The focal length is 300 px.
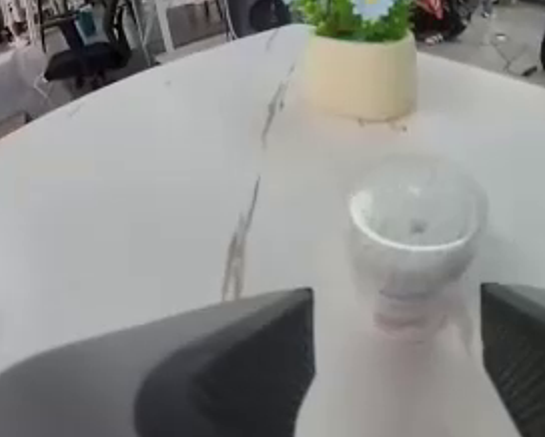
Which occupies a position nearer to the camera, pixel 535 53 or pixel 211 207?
pixel 211 207

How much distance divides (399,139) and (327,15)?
0.144m

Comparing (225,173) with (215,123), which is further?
(215,123)

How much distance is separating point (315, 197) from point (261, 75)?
25.1cm

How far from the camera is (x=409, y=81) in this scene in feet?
0.811

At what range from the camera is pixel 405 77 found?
0.241 meters

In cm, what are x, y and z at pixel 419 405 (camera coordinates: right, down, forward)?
(5.8, 8.8, 12.0)

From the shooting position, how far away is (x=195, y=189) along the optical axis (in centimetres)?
25.2

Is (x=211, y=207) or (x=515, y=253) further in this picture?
(x=211, y=207)

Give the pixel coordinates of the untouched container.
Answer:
[415, 231]

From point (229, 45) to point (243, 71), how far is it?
0.148 m

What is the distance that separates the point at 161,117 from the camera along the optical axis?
349mm

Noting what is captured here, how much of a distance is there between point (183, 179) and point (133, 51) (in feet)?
8.884

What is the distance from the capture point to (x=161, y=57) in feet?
7.897

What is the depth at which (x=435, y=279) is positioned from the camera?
10.4cm

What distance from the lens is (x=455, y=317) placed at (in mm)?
139

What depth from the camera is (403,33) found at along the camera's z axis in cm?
22.0

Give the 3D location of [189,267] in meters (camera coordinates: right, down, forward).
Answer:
(-0.052, 0.031, 0.202)
